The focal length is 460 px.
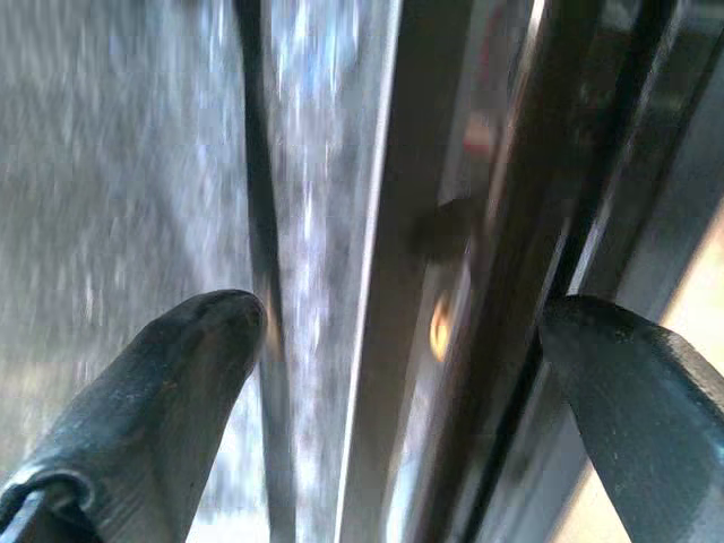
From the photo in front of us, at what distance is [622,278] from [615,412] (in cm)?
3.8

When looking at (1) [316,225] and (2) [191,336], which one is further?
(1) [316,225]

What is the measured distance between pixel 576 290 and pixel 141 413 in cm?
9.1

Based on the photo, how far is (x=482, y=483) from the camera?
13.5 centimetres

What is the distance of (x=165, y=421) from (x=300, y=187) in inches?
2.43

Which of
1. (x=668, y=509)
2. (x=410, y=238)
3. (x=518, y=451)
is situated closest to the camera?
(x=668, y=509)

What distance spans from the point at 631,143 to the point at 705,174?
1.5 centimetres

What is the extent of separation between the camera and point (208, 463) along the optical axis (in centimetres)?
7.8

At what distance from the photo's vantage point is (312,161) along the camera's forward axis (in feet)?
0.34

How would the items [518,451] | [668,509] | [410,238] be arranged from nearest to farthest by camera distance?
[668,509], [410,238], [518,451]

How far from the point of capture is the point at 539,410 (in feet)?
0.39

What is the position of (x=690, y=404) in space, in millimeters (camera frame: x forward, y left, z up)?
(60, -44, -18)

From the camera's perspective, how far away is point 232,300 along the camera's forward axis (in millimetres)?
89

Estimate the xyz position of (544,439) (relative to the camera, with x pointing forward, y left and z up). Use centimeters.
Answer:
(12.1, -4.8, -4.6)

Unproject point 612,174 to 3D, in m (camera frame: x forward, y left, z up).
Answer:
(0.091, -0.050, 0.018)

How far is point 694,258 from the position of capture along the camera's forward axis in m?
0.10

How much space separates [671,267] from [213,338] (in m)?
0.09

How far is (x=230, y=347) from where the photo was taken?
8.4 cm

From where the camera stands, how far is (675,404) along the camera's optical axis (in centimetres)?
6.2

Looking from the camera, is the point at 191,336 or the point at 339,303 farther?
the point at 339,303

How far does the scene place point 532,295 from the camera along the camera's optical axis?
0.11 metres

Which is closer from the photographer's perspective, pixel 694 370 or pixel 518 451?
pixel 694 370

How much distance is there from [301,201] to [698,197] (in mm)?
83
